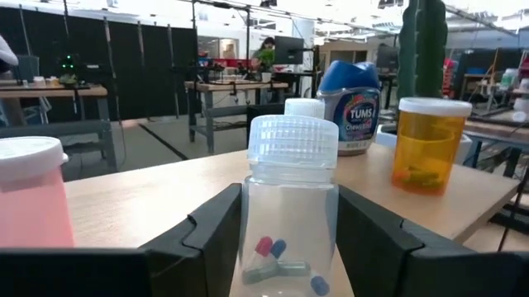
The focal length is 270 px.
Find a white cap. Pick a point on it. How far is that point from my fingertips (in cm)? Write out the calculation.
Where the fingertips would meet: at (290, 197), depth ~ 11.0 cm
White cap: at (293, 139), depth ~ 9.2 cm
Forward = object depth - fingertip depth = 9.2 - 11.0 = -1.8 cm
Right of the fingertips ~ -0.1 cm
Down from the fingertips ~ -2.3 cm
Distance = sqrt(forward**2 + right**2 + down**2) = sqrt((-1.8)**2 + (-0.1)**2 + (-2.3)**2) = 2.9 cm
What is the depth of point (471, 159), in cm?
139.7
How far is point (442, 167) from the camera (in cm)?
18.6
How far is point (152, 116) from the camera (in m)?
4.463
